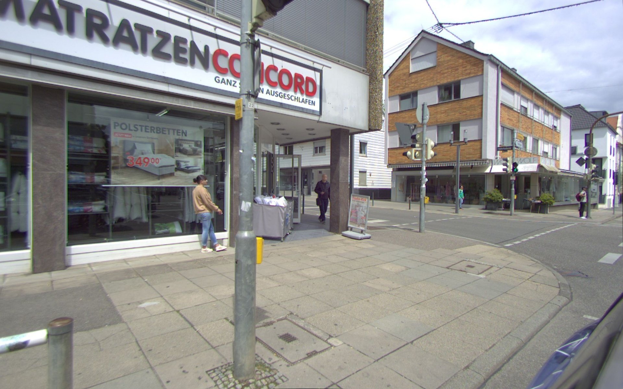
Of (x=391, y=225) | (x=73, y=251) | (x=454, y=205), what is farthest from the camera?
(x=454, y=205)

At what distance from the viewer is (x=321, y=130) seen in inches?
381

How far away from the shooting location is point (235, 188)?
6877 mm

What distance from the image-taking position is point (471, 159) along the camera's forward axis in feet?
71.2

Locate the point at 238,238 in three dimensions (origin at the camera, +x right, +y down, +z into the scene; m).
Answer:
(-1.48, 0.99, 6.94)

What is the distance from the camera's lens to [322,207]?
37.0 ft

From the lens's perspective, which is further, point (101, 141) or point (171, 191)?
point (171, 191)

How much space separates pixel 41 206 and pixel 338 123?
6330 millimetres

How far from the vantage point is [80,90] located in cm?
508

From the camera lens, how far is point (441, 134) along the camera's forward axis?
23.7 meters

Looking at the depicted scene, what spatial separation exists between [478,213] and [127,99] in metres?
17.8

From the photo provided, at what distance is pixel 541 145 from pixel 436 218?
21186 mm

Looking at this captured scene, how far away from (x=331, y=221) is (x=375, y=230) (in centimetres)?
150

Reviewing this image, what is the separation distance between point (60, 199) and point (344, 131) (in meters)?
6.54

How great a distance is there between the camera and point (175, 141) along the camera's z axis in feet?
20.5

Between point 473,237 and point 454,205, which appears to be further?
point 454,205

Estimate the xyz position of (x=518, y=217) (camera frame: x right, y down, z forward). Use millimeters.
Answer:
(10745, 1286, 16411)

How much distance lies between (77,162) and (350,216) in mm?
6326

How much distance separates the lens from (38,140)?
4.78m

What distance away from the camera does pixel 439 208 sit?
20.8 metres

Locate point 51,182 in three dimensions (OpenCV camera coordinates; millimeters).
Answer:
(-3880, -127, 4878)

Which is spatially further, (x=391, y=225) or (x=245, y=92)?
(x=391, y=225)

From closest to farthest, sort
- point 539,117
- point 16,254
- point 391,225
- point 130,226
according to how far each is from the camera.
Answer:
1. point 16,254
2. point 130,226
3. point 391,225
4. point 539,117
